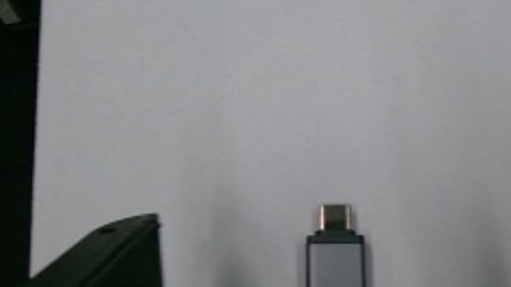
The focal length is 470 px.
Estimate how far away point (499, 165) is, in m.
0.125
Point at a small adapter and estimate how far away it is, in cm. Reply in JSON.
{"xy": [337, 260], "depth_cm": 11.3}
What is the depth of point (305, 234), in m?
0.122
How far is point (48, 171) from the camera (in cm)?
12.8
